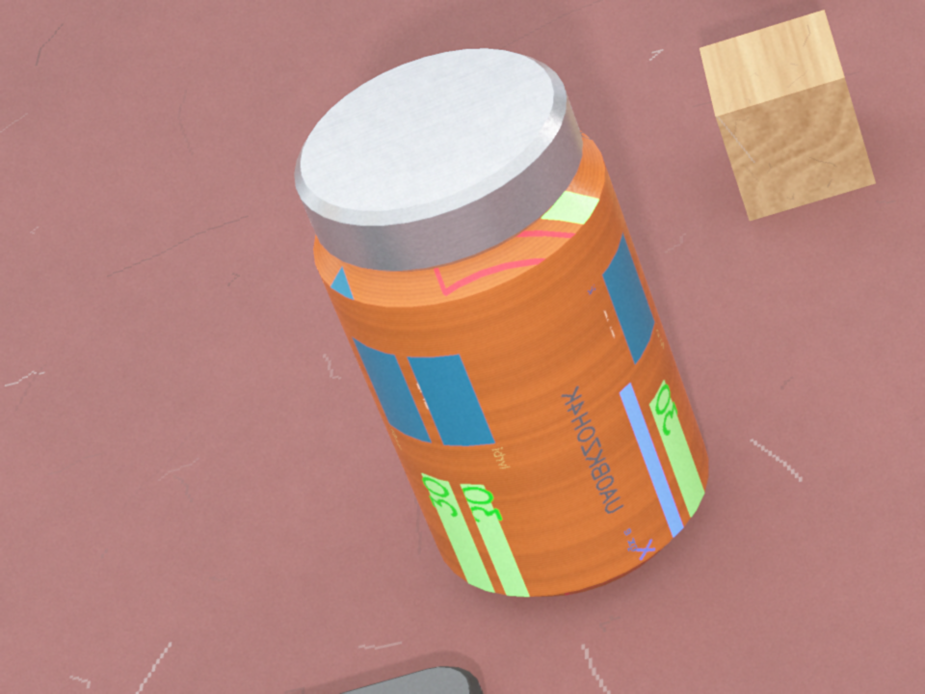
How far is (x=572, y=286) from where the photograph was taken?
1.997 feet

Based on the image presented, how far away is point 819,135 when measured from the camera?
2.374 ft

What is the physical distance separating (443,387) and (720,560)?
2.92 inches

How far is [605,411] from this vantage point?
0.625m

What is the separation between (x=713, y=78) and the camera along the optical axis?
0.731m

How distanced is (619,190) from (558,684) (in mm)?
167

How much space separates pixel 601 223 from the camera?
613 millimetres

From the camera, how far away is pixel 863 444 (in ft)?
2.172

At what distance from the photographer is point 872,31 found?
0.782 meters

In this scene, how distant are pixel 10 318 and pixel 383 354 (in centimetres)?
21.1

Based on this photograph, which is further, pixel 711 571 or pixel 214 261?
pixel 214 261

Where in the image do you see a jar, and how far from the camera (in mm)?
[502,322], 605 mm

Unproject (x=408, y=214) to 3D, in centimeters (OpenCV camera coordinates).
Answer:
(-1.0, -2.5, 59.4)

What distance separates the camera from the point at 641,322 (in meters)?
0.629

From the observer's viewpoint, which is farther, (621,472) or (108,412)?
(108,412)

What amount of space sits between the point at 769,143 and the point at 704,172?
36mm

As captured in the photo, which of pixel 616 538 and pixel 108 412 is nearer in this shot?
pixel 616 538

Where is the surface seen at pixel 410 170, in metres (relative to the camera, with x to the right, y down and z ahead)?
(-0.010, -0.034, 0.603)
